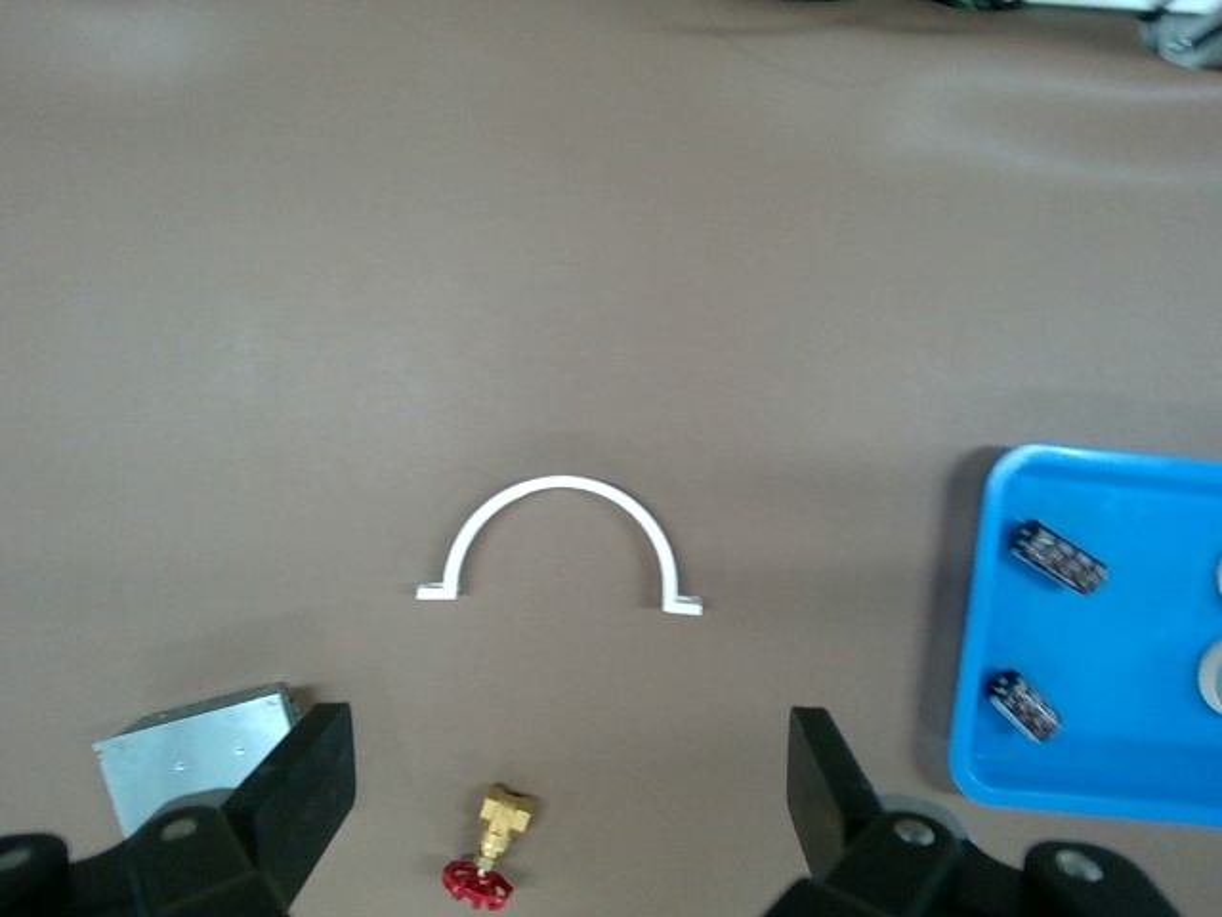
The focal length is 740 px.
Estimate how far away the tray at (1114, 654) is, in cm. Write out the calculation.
Real size: about 25.9 cm
Edge pixels: (1083, 812), (1115, 454)
Apparent size = sqrt((1115 - 1083)^2 + (812 - 454)^2) = 359 px
Depth = focal length * real size / apparent size = 740 * 25.9 / 359 = 53.4 cm
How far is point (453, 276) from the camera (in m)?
0.526
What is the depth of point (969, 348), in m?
0.541
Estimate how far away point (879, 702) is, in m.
0.554
